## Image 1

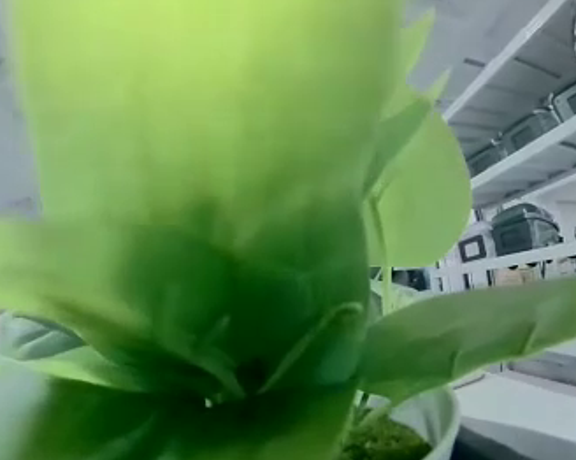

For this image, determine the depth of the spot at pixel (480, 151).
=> Roughly 1.41 metres
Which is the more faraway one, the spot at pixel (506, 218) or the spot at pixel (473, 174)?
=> The spot at pixel (473, 174)
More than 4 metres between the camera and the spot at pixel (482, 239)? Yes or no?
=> No
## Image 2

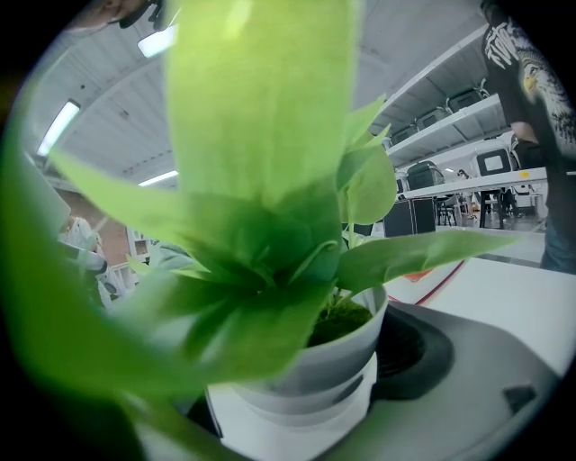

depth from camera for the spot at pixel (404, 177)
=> Roughly 1.10 metres
